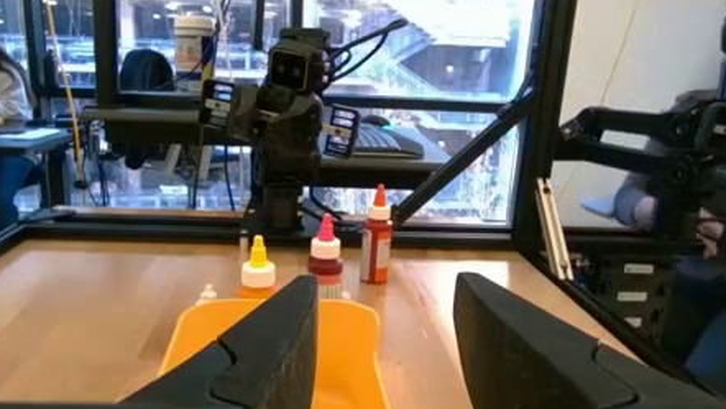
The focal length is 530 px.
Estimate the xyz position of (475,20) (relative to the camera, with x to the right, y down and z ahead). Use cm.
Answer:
(67.5, -111.7, 327.8)

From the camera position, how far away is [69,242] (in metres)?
0.71

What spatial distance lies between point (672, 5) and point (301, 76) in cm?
266.4

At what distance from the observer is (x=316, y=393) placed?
42.1 centimetres

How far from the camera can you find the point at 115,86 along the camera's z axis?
41.62 inches

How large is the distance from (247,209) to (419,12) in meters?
2.73

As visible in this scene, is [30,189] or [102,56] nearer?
[102,56]

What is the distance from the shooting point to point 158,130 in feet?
3.43

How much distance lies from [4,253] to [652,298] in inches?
35.87

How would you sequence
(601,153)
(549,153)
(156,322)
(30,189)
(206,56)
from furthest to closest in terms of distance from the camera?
(30,189) → (206,56) → (601,153) → (549,153) → (156,322)

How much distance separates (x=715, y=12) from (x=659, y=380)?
3.21 metres

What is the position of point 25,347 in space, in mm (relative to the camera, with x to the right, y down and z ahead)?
(-302, 128, 451)

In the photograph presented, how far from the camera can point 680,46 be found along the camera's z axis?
2.68 metres

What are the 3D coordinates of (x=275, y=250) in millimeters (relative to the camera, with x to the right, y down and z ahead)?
(-123, 64, 729)

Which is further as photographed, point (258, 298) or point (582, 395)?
point (258, 298)

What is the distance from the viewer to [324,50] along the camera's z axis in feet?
2.04

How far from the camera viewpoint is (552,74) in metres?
0.71

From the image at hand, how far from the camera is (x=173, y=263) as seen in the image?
663 mm

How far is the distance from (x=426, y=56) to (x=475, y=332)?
3.34 meters

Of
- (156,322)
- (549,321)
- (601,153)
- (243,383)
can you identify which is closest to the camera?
(243,383)

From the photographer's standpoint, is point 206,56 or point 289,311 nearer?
point 289,311

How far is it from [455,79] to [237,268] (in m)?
2.91

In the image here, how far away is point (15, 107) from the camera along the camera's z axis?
2017 mm
